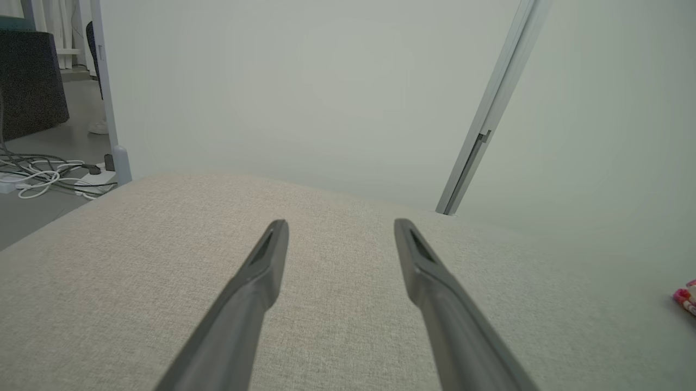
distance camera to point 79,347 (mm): 178
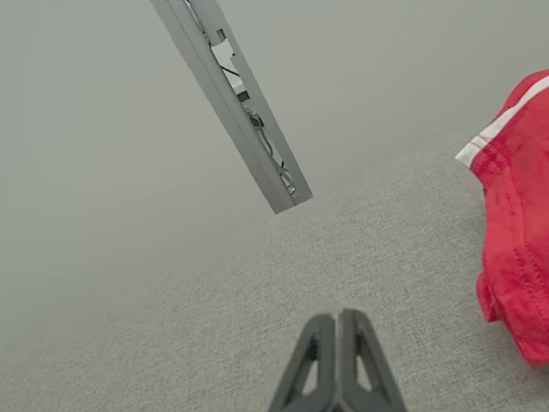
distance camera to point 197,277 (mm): 406
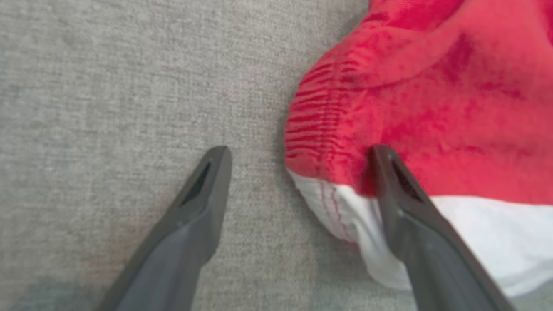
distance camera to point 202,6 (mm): 108
